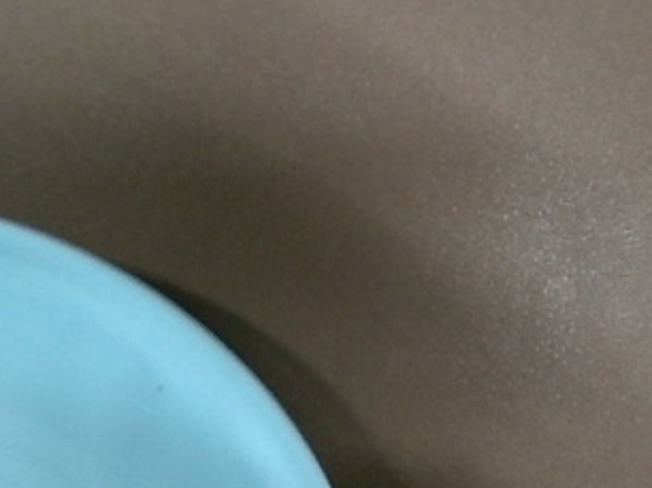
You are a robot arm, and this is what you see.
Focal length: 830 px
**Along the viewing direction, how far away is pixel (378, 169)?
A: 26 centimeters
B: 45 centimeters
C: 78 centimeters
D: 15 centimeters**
D

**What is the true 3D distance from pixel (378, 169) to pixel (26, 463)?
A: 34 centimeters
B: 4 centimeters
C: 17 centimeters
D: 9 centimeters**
D

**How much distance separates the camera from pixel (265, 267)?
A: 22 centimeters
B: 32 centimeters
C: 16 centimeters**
C

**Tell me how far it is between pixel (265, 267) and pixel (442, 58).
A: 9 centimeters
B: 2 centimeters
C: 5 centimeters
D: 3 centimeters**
C

